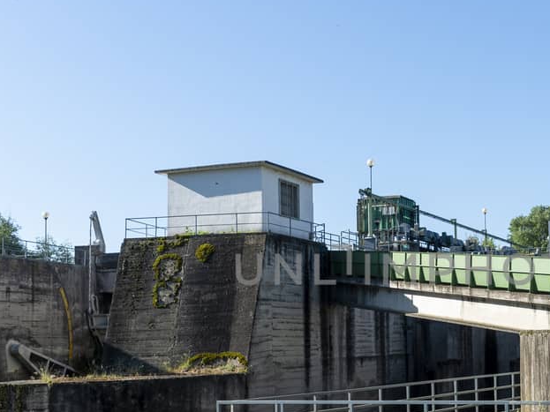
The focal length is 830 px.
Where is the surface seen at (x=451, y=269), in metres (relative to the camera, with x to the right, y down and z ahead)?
(6.06, 2.20, 28.01)

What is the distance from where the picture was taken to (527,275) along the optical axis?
79.0 feet

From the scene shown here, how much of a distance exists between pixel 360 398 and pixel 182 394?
11.6 m

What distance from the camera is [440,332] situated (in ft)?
129

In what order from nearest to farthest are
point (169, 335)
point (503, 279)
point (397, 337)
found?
point (503, 279)
point (169, 335)
point (397, 337)

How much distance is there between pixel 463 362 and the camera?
135ft

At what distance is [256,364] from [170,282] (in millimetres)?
4673

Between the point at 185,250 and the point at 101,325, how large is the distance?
8.97 meters

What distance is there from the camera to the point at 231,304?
29591 mm

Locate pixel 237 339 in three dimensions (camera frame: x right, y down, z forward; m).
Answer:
(-1.25, 4.61, 28.98)

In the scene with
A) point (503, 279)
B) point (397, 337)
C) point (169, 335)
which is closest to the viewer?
point (503, 279)

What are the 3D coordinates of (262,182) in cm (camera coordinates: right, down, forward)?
(-39, -87, 3256)

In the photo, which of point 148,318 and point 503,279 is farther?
point 148,318

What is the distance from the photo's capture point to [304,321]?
31.0 meters

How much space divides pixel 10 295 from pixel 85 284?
4107mm

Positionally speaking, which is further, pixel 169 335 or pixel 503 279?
pixel 169 335

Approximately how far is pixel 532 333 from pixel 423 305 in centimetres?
1445

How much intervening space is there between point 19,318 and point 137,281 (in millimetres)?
6372

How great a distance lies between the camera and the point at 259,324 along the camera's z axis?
29.1 m

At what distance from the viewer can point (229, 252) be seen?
101ft

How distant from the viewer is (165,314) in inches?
1203

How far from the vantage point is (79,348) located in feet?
123

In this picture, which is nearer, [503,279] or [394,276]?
[503,279]
